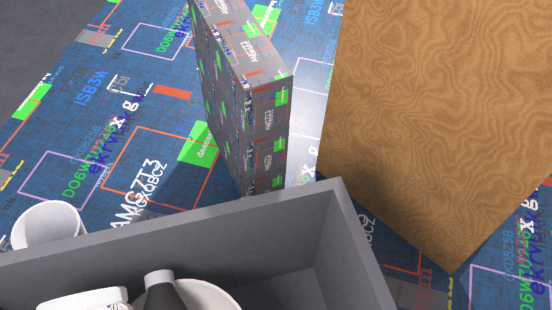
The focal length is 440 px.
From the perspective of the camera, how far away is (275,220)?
473mm

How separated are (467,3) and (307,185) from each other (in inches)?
8.59

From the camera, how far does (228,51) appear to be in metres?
0.482

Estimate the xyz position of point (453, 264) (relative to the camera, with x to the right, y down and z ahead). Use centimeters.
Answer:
(24.3, 15.0, 60.9)

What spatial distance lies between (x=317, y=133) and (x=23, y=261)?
494mm

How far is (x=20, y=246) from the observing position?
534mm

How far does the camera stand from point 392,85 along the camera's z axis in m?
0.488

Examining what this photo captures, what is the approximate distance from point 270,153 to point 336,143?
0.395 ft

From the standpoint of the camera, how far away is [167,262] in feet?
1.587

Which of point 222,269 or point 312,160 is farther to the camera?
point 312,160

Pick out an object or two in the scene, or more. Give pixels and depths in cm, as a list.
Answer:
- box (243,93): 45.6 cm

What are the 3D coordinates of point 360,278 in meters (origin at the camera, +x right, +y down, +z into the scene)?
(0.081, 0.119, 0.426)

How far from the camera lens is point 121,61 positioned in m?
0.859

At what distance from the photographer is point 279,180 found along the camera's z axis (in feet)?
2.059

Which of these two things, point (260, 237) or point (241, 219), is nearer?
point (241, 219)

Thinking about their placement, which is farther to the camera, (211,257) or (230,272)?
(230,272)

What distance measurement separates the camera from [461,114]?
0.444 meters

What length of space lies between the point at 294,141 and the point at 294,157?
33mm
